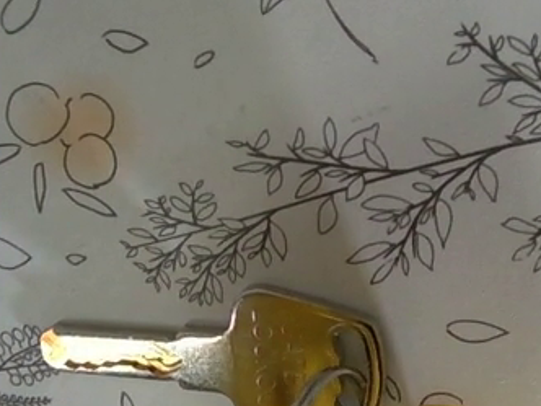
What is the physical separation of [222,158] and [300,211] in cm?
1.3

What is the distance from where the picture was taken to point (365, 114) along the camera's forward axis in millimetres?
81

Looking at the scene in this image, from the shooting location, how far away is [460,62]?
0.077 m

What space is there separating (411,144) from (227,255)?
3.1 cm

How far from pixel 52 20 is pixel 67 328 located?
4.6 cm

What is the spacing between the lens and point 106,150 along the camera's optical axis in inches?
3.63

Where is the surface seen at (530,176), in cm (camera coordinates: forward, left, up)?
(7.8, -3.3, 0.3)

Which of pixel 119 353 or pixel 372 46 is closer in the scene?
pixel 372 46

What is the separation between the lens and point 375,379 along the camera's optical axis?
91 millimetres

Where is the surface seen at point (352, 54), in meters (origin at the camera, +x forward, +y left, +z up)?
(0.080, -0.010, 0.019)

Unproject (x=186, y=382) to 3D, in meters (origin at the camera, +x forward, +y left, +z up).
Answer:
(0.100, 0.013, -0.028)

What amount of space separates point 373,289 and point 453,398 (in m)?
0.020

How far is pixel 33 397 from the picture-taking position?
0.109 metres

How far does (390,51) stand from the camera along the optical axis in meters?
0.078

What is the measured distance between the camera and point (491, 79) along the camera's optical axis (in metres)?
0.076

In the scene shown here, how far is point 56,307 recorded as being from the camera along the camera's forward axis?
10.2cm

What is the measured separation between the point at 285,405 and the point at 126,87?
0.168 ft

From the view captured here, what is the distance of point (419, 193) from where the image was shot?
0.271 ft

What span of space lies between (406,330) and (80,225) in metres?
0.050
